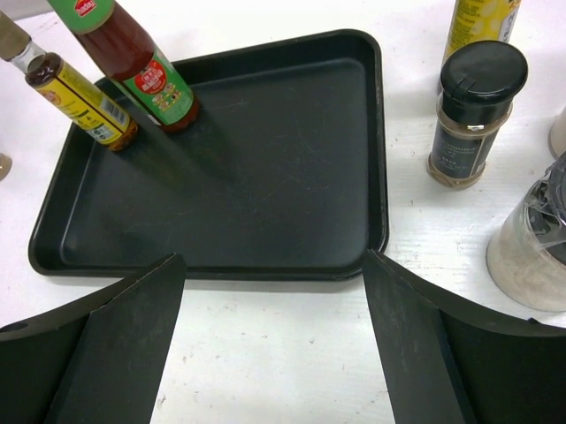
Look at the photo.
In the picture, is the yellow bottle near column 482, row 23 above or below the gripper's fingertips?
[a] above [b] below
a
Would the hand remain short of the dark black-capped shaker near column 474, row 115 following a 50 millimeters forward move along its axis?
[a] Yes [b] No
a
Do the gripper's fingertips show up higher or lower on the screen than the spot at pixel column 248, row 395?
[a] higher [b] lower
a
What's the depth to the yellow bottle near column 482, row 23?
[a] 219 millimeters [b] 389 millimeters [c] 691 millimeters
a
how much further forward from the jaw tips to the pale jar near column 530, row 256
13 millimeters.
